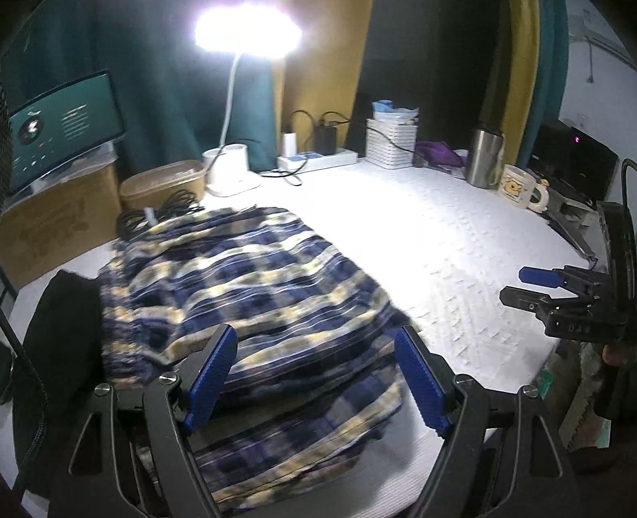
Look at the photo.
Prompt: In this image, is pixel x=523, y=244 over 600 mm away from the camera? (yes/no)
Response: No.

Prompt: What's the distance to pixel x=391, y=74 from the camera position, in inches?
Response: 20.7 in.

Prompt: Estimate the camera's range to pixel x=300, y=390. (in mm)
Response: 146 mm.

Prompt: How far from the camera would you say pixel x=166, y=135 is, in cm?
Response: 37.5 cm.

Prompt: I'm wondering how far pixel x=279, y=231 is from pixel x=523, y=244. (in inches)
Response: 17.2 in.

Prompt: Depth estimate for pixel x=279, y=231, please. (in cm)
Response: 28.6 cm.

